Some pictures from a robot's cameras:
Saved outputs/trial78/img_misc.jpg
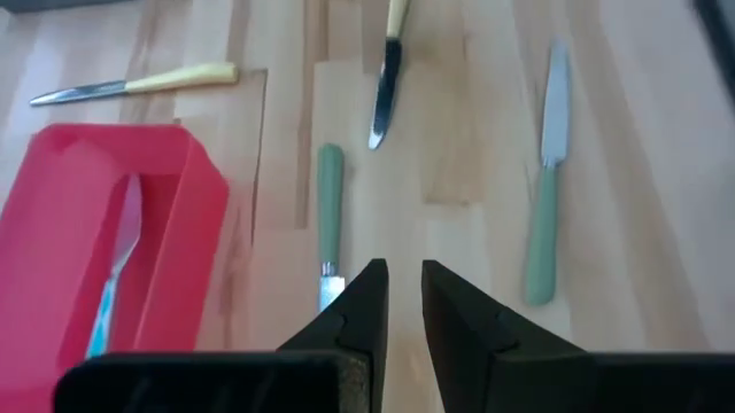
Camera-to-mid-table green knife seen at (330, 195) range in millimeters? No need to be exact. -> 287 millimeters, roughly.
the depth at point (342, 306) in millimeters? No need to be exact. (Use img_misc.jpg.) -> Roughly 74 millimeters from the viewpoint.
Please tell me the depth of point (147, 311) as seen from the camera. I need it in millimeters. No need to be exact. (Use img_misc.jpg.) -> I'd estimate 220 millimeters.
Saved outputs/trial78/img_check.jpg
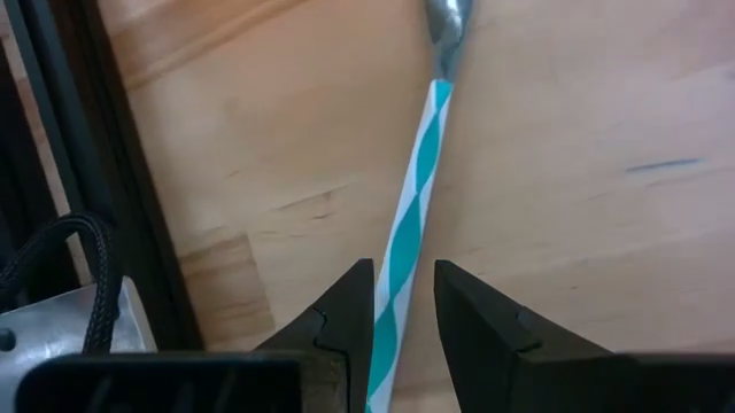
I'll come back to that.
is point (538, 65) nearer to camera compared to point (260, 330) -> Yes.
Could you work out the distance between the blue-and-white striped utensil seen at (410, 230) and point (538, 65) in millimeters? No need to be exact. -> My estimate is 62 millimeters.
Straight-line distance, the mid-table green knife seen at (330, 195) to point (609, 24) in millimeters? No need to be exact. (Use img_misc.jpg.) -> The distance is about 272 millimeters.
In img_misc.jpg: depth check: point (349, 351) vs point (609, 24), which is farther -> It would be point (609, 24).
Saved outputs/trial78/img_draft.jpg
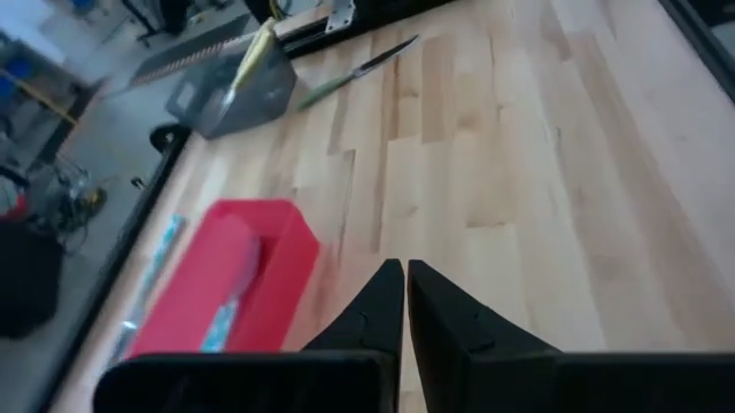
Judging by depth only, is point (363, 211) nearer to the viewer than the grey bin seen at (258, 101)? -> Yes.
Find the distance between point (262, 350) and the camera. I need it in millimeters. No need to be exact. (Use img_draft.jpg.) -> Roughly 332 millimeters from the viewpoint.
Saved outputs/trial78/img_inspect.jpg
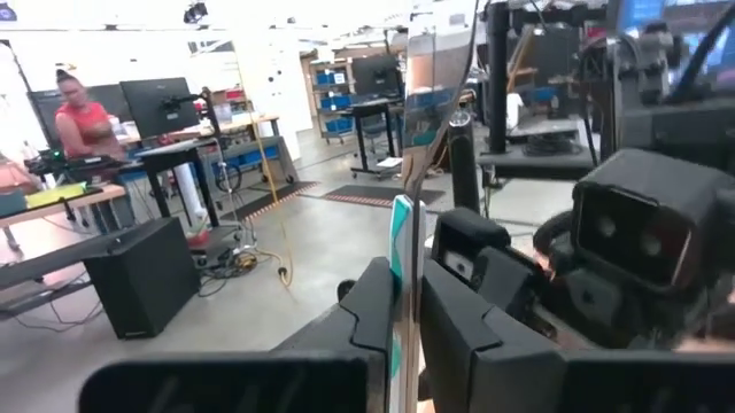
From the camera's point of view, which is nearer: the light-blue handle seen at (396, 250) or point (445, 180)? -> Going with the light-blue handle seen at (396, 250).
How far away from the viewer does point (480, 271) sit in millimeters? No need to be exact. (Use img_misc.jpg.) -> The depth is 257 millimeters.
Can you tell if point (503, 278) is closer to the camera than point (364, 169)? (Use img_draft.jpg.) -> Yes.
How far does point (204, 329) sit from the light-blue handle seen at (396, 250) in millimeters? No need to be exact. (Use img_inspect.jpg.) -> About 2534 millimeters apart.
